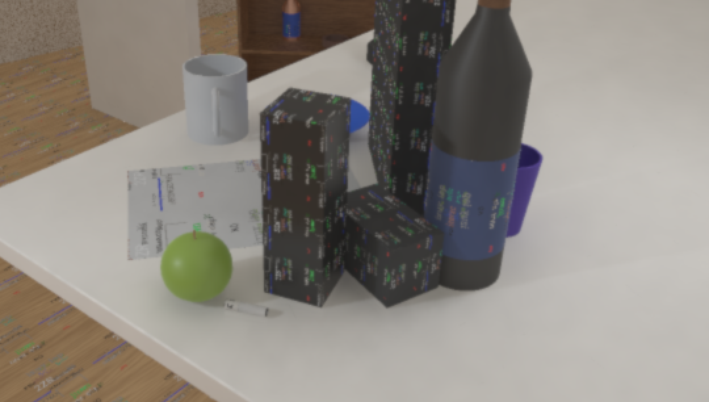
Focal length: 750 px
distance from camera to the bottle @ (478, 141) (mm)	716
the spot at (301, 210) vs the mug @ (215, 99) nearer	spot at (301, 210)
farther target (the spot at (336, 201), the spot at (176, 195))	spot at (176, 195)
